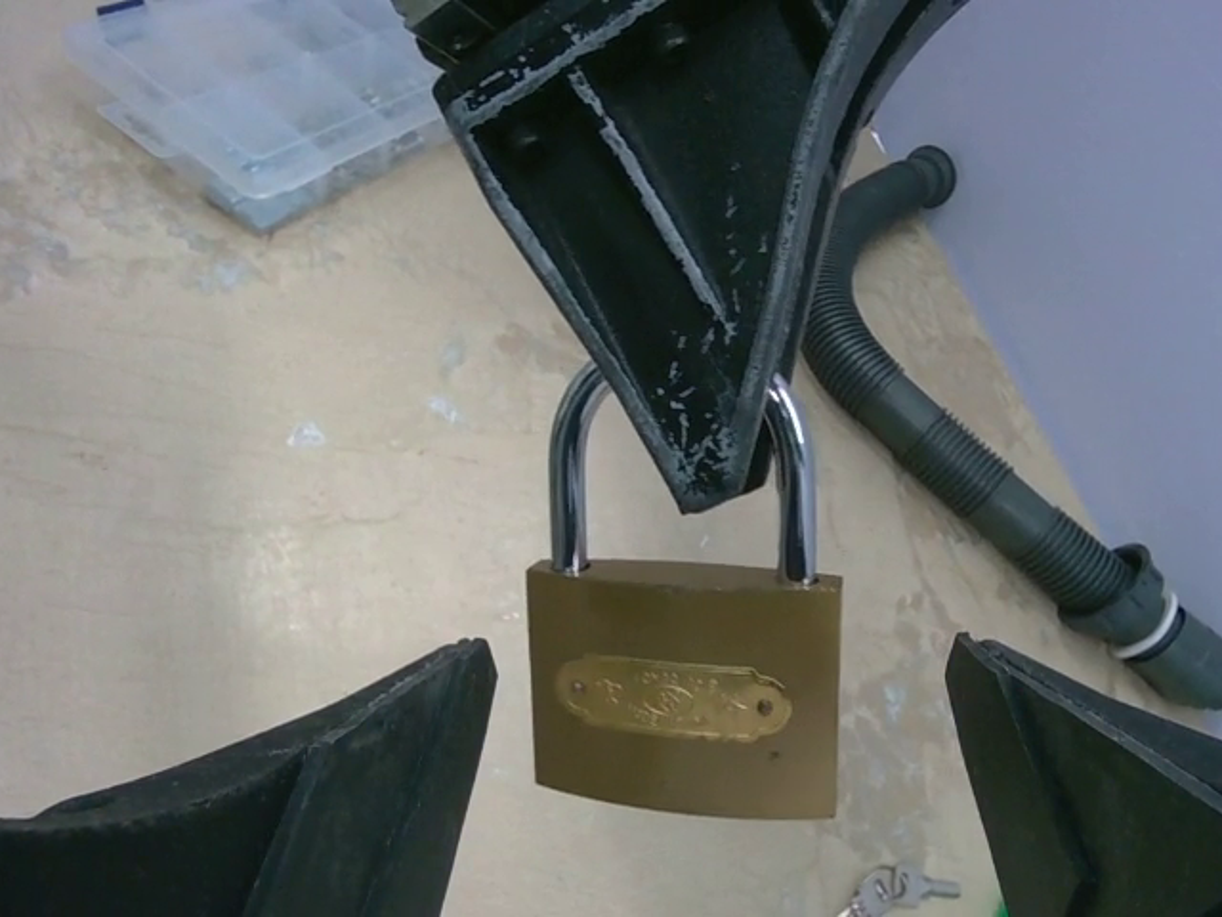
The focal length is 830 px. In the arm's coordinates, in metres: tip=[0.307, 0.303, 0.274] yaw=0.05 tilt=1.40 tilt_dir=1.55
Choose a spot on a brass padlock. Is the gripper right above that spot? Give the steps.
Brass padlock: at (686, 650)
Where the gripper would land: (666, 723)
Error right in the picture ≈ 0.000 m
Error up in the picture ≈ 0.012 m
Picture right, in the arm's axes = (cos(yaw), sin(yaw)) = (cos(0.05), sin(0.05)) = (0.999, 0.050)
Picture up, in the arm's axes = (-sin(yaw), cos(yaw)) = (-0.050, 0.999)
Move = error right · picture right + error up · picture up = 0.000 · (0.999, 0.050) + 0.012 · (-0.050, 0.999) = (-0.001, 0.012) m
Target = tip + move = (0.307, 0.303) + (-0.001, 0.012) = (0.306, 0.315) m
Length of the move = √((-0.001)² + 0.012²) = 0.012 m
Lined up (within 0.02 m)? 0.012 < 0.02, so yes
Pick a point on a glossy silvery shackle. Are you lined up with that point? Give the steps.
Glossy silvery shackle: at (585, 392)
Where the gripper would land: (666, 723)
Error right in the picture ≈ -0.030 m
Error up in the picture ≈ 0.056 m
Picture right, in the arm's axes = (cos(yaw), sin(yaw)) = (cos(0.05), sin(0.05)) = (0.999, 0.050)
Picture up, in the arm's axes = (-sin(yaw), cos(yaw)) = (-0.050, 0.999)
Move = error right · picture right + error up · picture up = -0.030 · (0.999, 0.050) + 0.056 · (-0.050, 0.999) = (-0.033, 0.054) m
Target = tip + move = (0.307, 0.303) + (-0.033, 0.054) = (0.274, 0.357) m
Length of the move = √((-0.033)² + 0.054²) = 0.063 m
Lined up (within 0.02 m)? 0.063 ≥ 0.02, so no
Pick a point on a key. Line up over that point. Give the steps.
Key: at (917, 877)
Where the gripper would land: (666, 723)
Error right in the picture ≈ 0.216 m
Error up in the picture ≈ 0.029 m (as if seen from straight overhead; perspective puts the point's pixel below the landing spot)
Picture right, in the arm's axes = (cos(yaw), sin(yaw)) = (cos(0.05), sin(0.05)) = (0.999, 0.050)
Picture up, in the arm's axes = (-sin(yaw), cos(yaw)) = (-0.050, 0.999)
Move = error right · picture right + error up · picture up = 0.216 · (0.999, 0.050) + 0.029 · (-0.050, 0.999) = (0.214, 0.040) m
Target = tip + move = (0.307, 0.303) + (0.214, 0.040) = (0.521, 0.343) m
Length of the move = √(0.214² + 0.040²) = 0.218 m
Lined up to begin with (within 0.02 m)? 0.218 ≥ 0.02, so no
